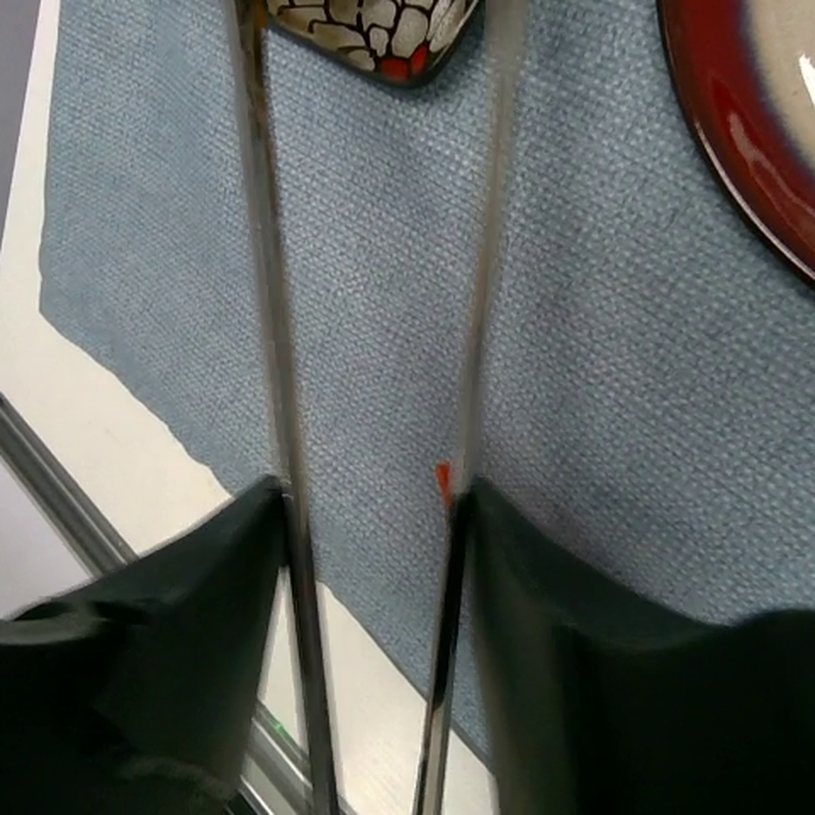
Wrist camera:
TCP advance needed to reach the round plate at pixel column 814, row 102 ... 6.3 cm
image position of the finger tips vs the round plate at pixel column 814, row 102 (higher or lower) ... lower
